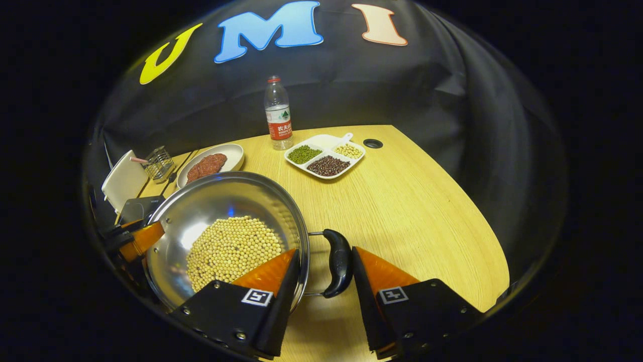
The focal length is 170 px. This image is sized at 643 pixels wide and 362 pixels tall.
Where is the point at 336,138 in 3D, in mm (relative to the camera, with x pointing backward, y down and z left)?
(-391, -131, -35)

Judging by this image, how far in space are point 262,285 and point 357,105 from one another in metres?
0.532

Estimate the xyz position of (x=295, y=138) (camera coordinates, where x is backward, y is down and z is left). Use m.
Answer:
(-0.442, -0.150, 0.080)

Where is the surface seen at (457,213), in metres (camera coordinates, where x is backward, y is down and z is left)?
(-0.210, 0.059, -0.241)

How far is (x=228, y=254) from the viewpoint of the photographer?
16.4 centimetres

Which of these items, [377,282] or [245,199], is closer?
[377,282]

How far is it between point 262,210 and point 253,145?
317mm

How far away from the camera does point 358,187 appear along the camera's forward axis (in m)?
0.277

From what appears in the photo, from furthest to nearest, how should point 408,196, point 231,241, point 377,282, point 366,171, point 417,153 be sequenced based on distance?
1. point 417,153
2. point 366,171
3. point 408,196
4. point 231,241
5. point 377,282

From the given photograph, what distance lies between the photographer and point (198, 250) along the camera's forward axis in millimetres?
161

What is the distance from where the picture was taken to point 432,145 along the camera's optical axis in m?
0.510

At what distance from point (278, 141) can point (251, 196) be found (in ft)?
0.748

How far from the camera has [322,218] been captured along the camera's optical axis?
0.761ft

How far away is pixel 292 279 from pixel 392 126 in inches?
22.05

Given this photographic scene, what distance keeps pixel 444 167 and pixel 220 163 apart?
80.7 centimetres

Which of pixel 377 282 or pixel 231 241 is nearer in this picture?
pixel 377 282

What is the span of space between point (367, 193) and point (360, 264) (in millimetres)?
176

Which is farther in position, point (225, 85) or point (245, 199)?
point (225, 85)

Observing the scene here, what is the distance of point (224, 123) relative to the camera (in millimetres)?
428

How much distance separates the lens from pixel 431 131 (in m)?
0.484

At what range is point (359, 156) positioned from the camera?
32.8 centimetres

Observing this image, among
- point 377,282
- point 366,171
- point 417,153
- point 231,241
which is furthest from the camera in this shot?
point 417,153

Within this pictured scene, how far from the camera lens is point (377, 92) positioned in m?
0.415
